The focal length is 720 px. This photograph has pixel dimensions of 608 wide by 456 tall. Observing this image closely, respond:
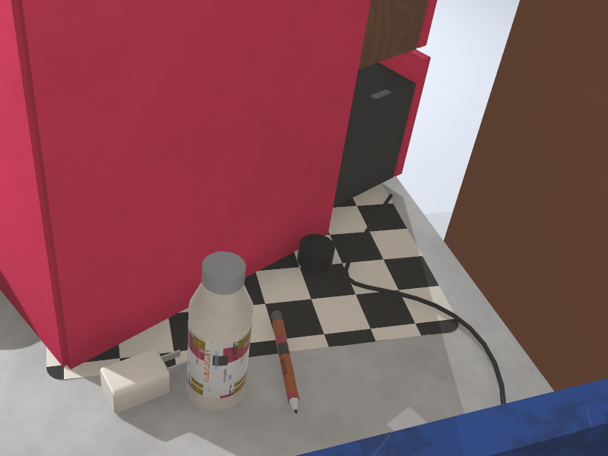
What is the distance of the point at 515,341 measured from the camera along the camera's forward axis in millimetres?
658

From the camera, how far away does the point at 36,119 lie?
43.1 cm

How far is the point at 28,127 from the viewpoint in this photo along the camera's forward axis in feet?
1.429

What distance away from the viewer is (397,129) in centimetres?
76.5

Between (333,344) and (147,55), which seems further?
(333,344)

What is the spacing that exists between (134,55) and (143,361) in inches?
9.25

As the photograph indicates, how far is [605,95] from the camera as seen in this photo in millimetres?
977

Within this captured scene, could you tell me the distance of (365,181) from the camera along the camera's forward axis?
30.59 inches

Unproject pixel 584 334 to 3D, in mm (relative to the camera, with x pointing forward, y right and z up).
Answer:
(1077, 418, -158)

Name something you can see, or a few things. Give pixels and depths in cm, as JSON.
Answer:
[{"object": "cap", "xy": [315, 253], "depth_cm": 68.8}, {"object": "plug", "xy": [138, 378], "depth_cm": 54.4}, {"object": "bottle", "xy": [219, 333], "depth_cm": 50.6}]

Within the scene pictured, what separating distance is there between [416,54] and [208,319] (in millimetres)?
375

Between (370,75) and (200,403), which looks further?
(370,75)

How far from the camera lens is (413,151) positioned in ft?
6.973

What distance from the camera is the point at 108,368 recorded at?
0.548m

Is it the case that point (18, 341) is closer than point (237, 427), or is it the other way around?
point (237, 427)

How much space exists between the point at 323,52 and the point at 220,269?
0.204 meters

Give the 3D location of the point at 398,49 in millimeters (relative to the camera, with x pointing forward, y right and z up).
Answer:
(687, 90, 169)

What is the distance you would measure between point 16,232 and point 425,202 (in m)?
1.504
